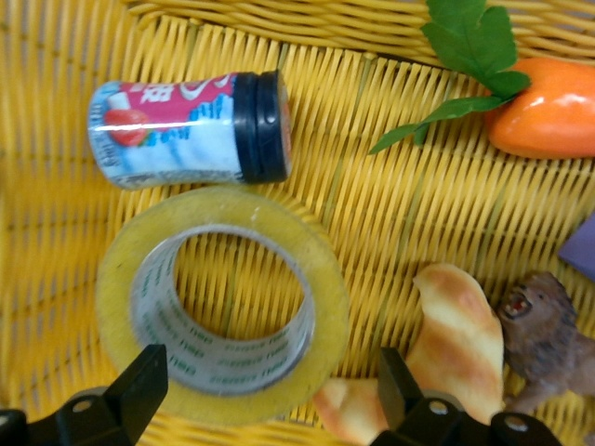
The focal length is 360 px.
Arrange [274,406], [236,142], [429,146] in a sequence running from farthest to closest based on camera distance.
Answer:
[429,146] > [274,406] > [236,142]

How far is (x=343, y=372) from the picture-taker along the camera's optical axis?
215 millimetres

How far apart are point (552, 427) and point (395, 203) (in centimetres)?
16.4

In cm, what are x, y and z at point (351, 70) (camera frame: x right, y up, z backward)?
(2.6, 7.8, -18.1)

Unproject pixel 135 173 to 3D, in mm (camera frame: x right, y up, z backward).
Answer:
(-72, 22, -157)

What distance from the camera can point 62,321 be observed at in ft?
0.621

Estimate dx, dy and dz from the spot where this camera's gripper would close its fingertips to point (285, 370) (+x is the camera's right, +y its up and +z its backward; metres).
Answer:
(0.004, -0.008, -0.004)

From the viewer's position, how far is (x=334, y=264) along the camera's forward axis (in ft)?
0.506

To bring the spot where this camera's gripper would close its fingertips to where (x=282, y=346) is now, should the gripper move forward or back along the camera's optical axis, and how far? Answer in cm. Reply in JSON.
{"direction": "forward", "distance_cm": 2.6}

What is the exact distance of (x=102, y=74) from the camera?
0.172 m

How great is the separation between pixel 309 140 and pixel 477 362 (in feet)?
0.463

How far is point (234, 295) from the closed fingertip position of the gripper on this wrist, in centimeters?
5.8

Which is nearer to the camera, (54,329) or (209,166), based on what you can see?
(209,166)

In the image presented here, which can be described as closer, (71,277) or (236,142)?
(236,142)

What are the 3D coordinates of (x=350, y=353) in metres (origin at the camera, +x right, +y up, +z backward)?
(0.030, -0.077, -0.214)

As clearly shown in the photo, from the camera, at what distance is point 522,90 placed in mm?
151

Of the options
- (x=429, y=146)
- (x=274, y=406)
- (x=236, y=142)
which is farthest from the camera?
(x=429, y=146)

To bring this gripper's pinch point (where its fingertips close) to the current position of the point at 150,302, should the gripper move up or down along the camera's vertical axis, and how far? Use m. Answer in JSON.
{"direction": "up", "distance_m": 0.022}

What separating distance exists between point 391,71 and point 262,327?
0.517 feet

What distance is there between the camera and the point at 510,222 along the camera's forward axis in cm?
19.5

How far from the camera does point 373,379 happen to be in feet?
0.688

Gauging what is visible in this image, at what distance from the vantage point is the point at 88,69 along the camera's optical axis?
16.6cm

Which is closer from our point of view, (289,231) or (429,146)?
(289,231)

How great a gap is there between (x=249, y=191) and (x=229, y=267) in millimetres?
60

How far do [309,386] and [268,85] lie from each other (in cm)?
13.3

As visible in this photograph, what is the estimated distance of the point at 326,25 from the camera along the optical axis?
6.49 inches

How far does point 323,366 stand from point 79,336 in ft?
0.460
